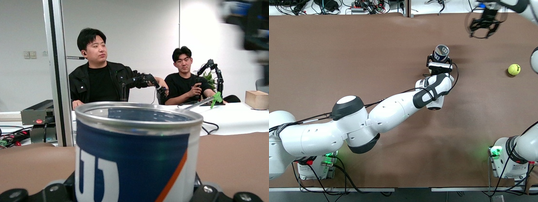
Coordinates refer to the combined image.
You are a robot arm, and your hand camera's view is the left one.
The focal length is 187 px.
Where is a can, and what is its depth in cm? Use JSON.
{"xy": [138, 158], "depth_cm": 8.5}
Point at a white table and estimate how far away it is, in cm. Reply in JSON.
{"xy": [244, 117], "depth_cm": 94.5}
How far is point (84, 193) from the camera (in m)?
0.095
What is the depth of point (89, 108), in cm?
12.7
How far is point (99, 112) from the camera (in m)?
0.133
